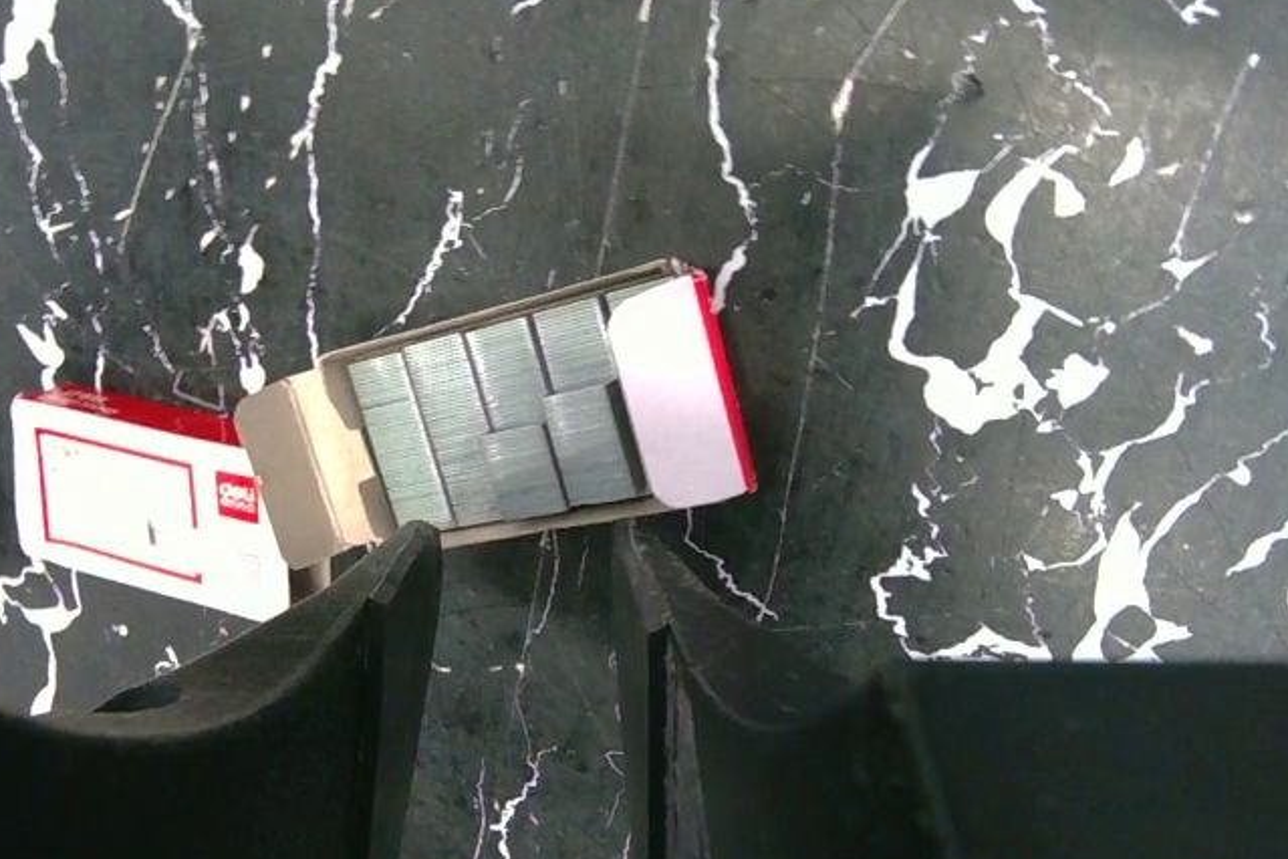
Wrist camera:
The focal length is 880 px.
Q: Could you tell me the width of the small red-and-white box at (134, 478)?
A: About 1.5 in
Q: How far does the camera sit from the small red-and-white box at (134, 478)?
A: About 6.9 in
